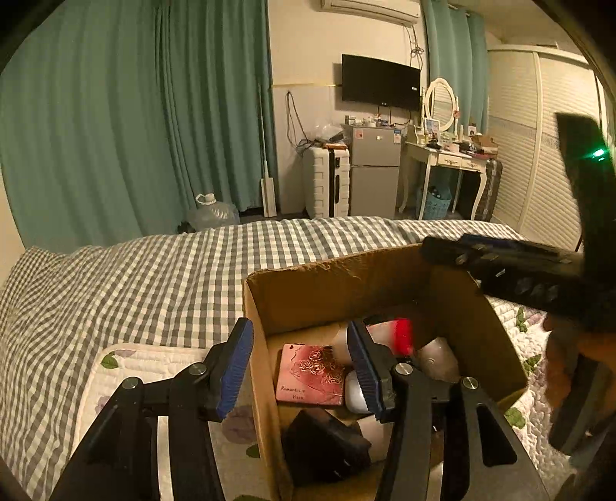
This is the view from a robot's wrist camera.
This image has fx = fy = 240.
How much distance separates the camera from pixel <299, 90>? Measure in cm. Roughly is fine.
155 cm

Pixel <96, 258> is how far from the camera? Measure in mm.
398 mm

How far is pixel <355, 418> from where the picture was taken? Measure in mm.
196 mm

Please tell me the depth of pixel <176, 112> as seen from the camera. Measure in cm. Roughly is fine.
152 cm

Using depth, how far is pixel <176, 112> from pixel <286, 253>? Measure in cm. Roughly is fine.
200 cm

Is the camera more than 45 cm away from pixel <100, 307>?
no

